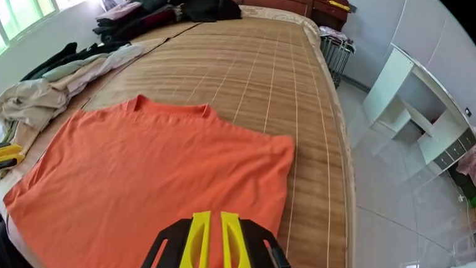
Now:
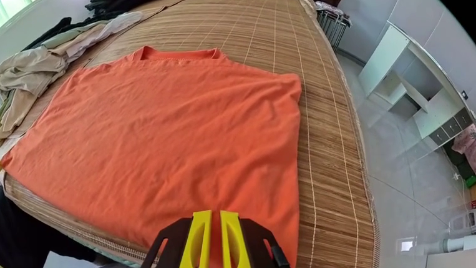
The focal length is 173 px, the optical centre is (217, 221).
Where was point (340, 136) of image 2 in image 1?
[328, 211]
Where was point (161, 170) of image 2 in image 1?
[141, 259]
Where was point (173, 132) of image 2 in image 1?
[155, 213]
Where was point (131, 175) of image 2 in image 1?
[116, 259]
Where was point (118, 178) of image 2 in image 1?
[104, 260]
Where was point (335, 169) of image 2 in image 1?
[316, 254]
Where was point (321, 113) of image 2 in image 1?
[311, 183]
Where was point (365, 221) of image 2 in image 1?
out of view
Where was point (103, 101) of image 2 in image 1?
[96, 160]
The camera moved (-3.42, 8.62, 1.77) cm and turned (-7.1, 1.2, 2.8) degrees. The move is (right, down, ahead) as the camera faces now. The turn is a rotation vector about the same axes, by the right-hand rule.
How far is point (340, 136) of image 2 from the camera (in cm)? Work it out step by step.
Same point in image 1: (328, 211)
Lens distortion: too large to triangulate
Depth ≈ 22.5 cm
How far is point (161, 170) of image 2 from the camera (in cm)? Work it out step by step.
Same point in image 1: (141, 259)
Lens distortion: too large to triangulate
Depth ≈ 19.1 cm
